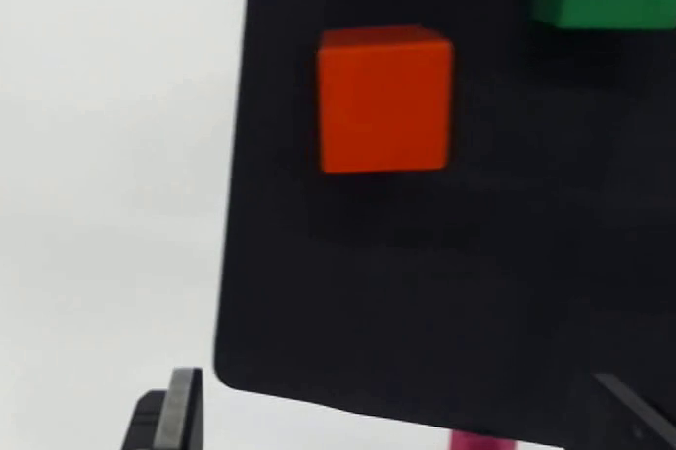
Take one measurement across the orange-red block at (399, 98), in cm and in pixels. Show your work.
Real size: about 5.0 cm
Edge pixels: (319, 100), (450, 97)
Apparent size = sqrt((450 - 319)^2 + (100 - 97)^2) = 131 px
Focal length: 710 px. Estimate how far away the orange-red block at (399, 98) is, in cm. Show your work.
Distance = focal length * real size / apparent size = 710 * 5.0 / 131 = 27.1 cm
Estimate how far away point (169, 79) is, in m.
0.393
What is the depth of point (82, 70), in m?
0.396
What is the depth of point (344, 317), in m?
0.449
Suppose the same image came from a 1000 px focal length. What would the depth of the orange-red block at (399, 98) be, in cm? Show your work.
Distance = focal length * real size / apparent size = 1000 * 5.0 / 131 = 38.2 cm
